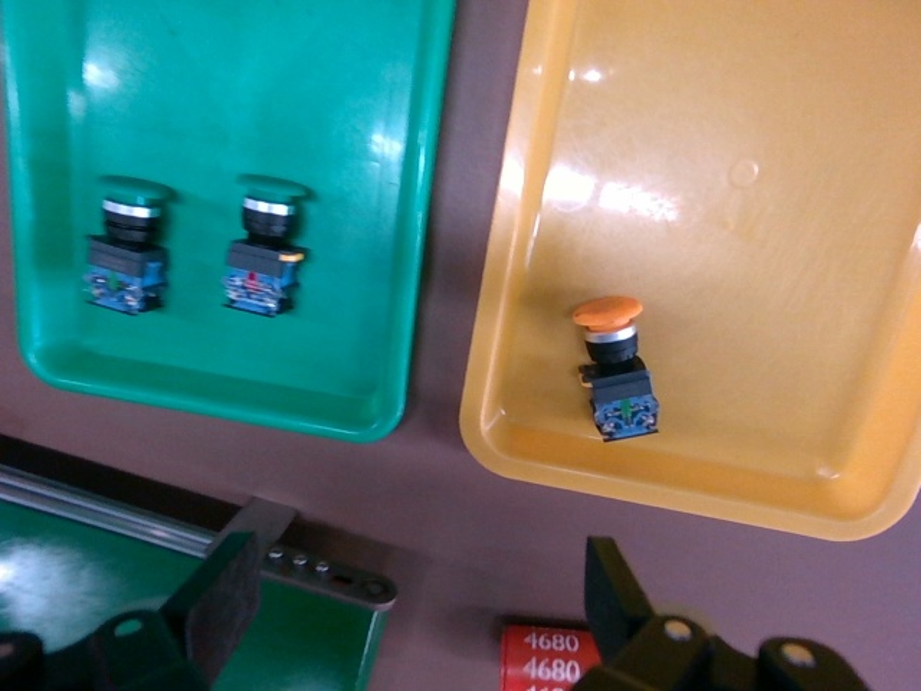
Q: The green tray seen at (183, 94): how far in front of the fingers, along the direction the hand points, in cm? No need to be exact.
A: Around 19 centimeters forward.
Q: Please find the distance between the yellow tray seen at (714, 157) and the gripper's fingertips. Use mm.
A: The fingertips are 266 millimeters from the yellow tray seen at (714, 157).
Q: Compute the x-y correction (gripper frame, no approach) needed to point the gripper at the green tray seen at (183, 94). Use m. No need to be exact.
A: The sideways and vertical offset from the gripper's axis to the green tray seen at (183, 94) is 0.16 meters to the left and 0.19 meters up.
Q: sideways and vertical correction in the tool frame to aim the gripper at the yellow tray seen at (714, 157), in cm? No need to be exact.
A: The sideways and vertical offset from the gripper's axis to the yellow tray seen at (714, 157) is 15 centimeters to the right and 15 centimeters up.
